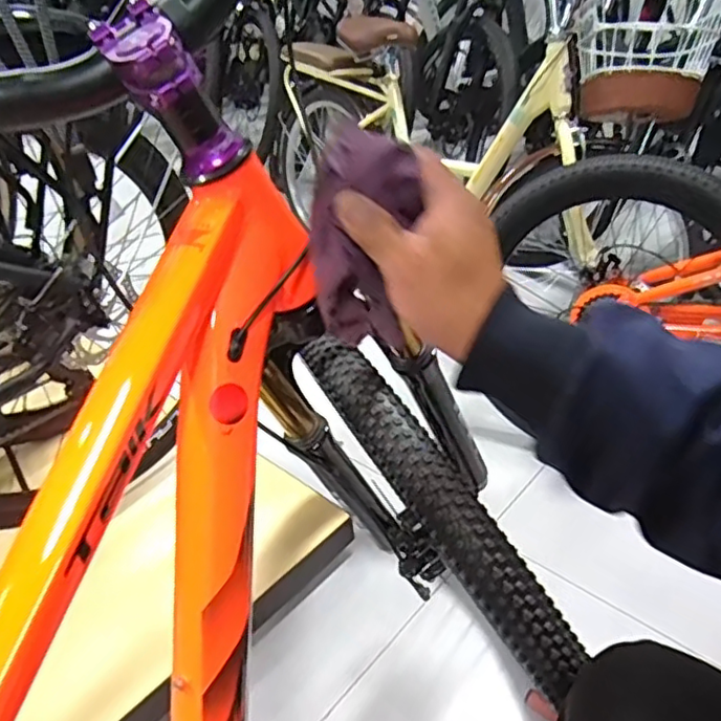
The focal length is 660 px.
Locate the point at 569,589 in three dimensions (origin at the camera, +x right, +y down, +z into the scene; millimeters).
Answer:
(333, 365, 1045)

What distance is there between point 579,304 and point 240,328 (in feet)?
2.776

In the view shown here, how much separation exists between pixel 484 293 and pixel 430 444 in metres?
0.202

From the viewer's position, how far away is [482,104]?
2598mm

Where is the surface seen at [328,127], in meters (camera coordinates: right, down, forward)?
(-0.094, -0.684, 1.925)

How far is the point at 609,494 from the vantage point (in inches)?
14.75

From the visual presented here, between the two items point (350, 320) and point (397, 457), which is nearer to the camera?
point (350, 320)

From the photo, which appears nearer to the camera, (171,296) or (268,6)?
(171,296)

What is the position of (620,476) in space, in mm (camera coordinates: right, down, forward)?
(144, 64, 364)

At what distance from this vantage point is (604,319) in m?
0.366

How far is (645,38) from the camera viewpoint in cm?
137.2

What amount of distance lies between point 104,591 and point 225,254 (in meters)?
0.947

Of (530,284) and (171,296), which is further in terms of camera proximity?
(530,284)

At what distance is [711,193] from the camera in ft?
3.337

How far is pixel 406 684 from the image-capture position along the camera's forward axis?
91.9 centimetres

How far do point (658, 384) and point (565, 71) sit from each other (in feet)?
3.803

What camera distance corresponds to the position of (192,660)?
0.422 meters

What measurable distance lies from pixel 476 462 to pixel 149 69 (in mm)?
565

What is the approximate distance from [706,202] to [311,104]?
122.6cm

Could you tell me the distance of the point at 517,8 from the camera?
214.3cm

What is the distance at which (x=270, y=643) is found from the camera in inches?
43.59

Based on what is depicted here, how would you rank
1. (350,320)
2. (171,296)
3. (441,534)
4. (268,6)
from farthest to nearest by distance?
(268,6), (441,534), (350,320), (171,296)

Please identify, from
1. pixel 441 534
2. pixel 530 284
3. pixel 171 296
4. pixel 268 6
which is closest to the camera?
pixel 171 296
